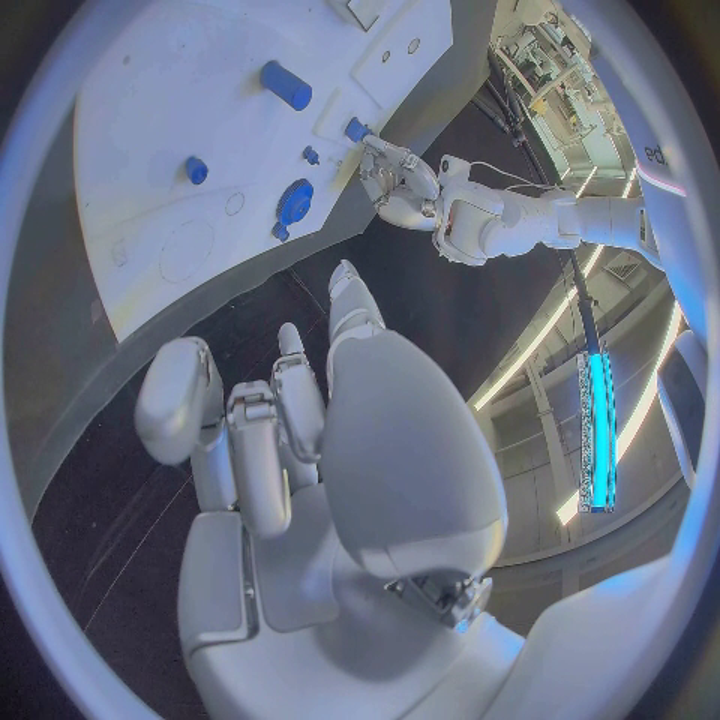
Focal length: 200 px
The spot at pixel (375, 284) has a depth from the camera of 101.4 cm.
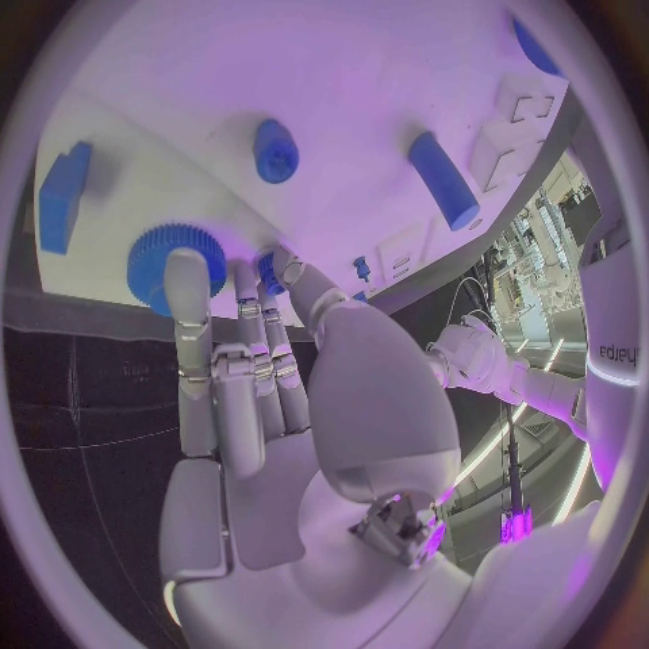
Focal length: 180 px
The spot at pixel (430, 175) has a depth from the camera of 6.3 cm.
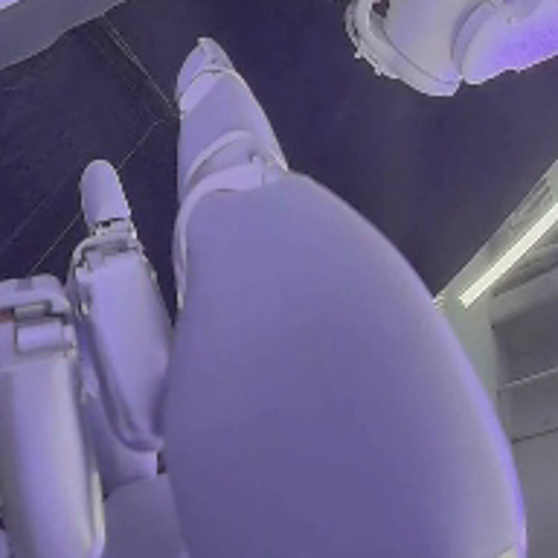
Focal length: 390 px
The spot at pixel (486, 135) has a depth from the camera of 107.0 cm.
